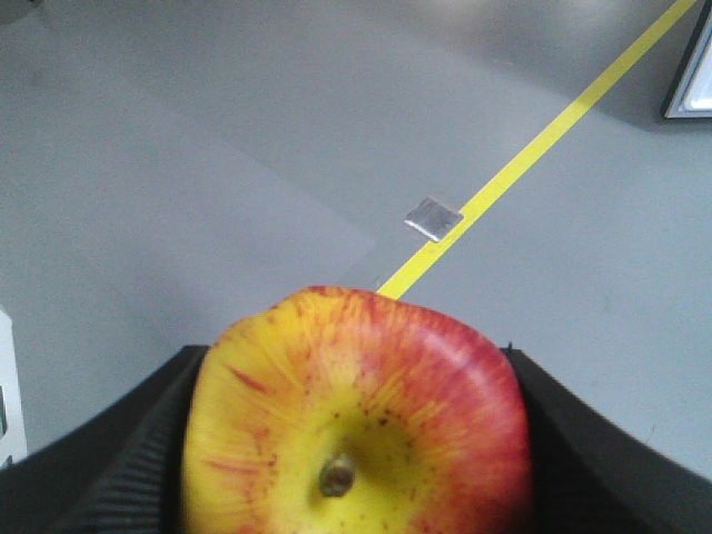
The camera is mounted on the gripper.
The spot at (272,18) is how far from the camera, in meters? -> 2.134 meters.
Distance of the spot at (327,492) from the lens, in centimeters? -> 9.7 centimeters.
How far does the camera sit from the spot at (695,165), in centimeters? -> 145.4 centimeters.
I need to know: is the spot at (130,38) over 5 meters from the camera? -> No.
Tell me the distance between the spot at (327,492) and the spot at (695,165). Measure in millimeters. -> 1647 millimeters.
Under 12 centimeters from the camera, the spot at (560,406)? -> Yes.
